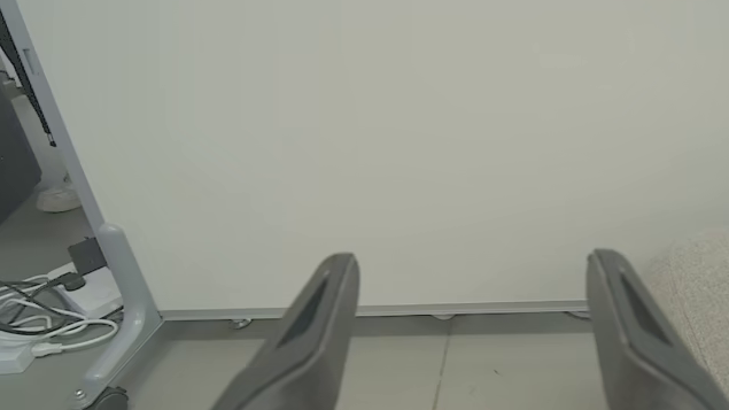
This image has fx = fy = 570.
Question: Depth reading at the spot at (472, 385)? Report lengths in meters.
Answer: ~0.821 metres

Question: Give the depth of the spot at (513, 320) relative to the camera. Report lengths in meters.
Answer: ~0.937 metres

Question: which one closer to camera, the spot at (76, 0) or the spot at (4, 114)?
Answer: The spot at (76, 0)

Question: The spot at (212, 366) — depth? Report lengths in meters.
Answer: ~0.970 metres

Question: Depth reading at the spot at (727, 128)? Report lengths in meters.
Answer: ~0.662 metres

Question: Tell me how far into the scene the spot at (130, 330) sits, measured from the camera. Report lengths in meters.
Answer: ~0.962 metres

